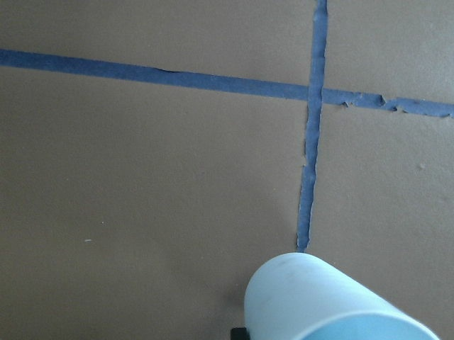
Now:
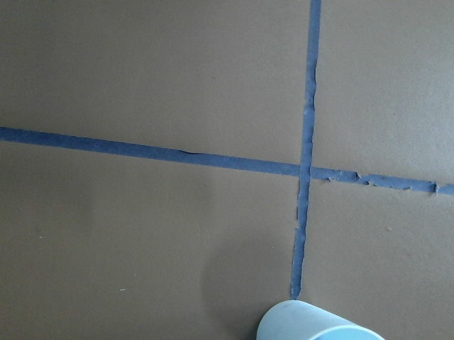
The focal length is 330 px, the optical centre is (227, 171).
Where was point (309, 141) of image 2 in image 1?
[321, 55]
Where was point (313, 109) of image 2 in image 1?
[325, 14]
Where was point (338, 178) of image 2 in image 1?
[358, 103]
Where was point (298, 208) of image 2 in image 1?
[306, 141]
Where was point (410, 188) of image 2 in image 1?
[450, 116]
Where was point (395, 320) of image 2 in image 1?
[427, 277]
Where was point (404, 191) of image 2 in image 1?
[442, 119]
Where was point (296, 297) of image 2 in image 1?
[304, 250]
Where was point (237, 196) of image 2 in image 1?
[228, 126]
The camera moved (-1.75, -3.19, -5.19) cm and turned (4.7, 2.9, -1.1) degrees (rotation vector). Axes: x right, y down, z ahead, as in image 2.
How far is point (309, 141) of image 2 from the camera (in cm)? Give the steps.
Match in image 1: (321, 55)
Lens distortion: small
Corrected for the turn = (321, 55) rotated by (-4.7, -2.9, 1.1) degrees = (303, 87)
Shift in y = 87 - 141 = -54 px
Pixels from centre = 87 - 171 = -84 px
Depth = (focal length * move down - pixels from centre * move ahead) / shift = (330 * (-3.19) - (-84) * (-5.19)) / (-54) = (-1052.7 - 435.96) / (-54) = -1488.66 / (-54) = 27.6 cm
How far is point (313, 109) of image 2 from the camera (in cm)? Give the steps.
Match in image 1: (325, 14)
Lens distortion: small
Corrected for the turn = (325, 14) rotated by (-4.7, -2.9, 1.1) degrees = (307, 49)
Shift in y = 49 - 109 = -60 px
Pixels from centre = 49 - 171 = -122 px
Depth = (focal length * move down - pixels from centre * move ahead) / shift = (330 * (-3.19) - (-122) * (-5.19)) / (-60) = (-1052.7 - 633.18) / (-60) = -1685.88 / (-60) = 28.1 cm
